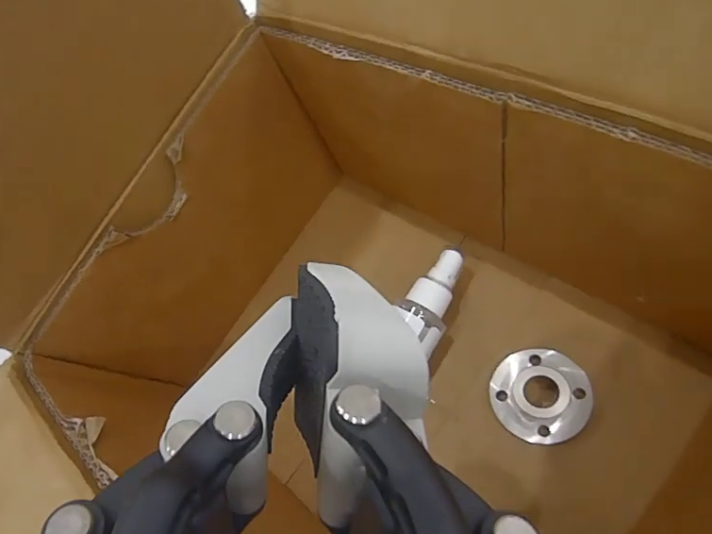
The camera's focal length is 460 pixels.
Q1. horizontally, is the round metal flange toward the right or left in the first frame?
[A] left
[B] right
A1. [B] right

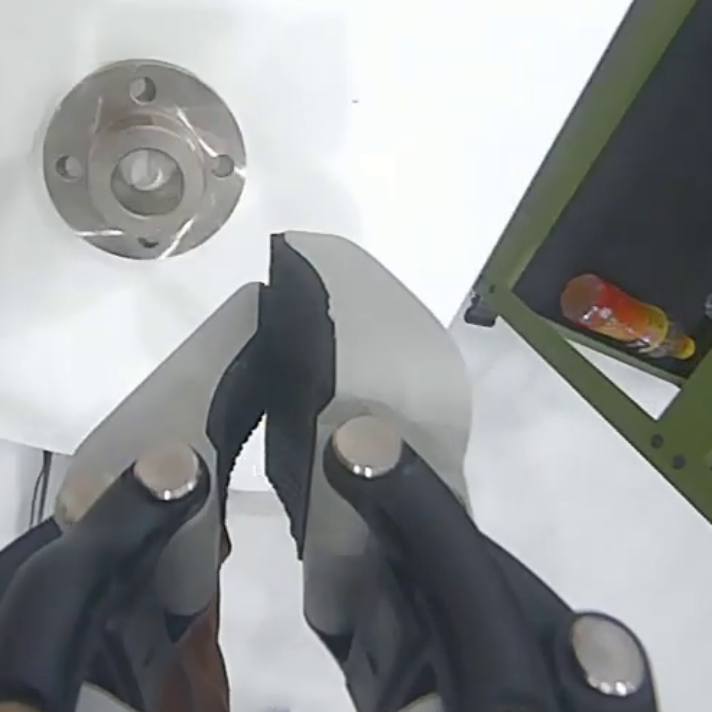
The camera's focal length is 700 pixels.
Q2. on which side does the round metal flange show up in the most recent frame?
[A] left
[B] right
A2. [A] left

